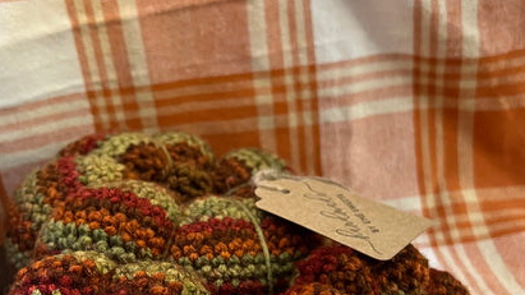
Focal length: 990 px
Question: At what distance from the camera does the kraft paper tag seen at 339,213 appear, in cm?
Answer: It's about 33.4 cm away.

